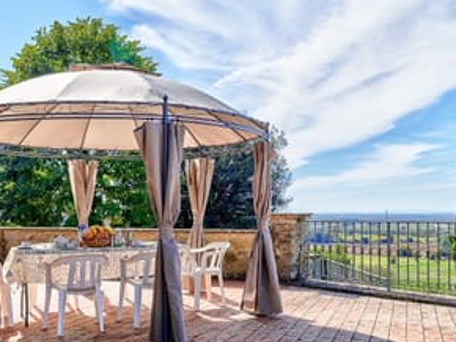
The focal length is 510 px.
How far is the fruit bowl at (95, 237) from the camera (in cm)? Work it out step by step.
Edge pixels: (80, 236), (114, 236)
Actual size: about 37.9 cm
Apparent size = 114 - 80 = 34 px
Distance = focal length * actual size / apparent size = 510 * 37.9 / 34 = 568.5 cm
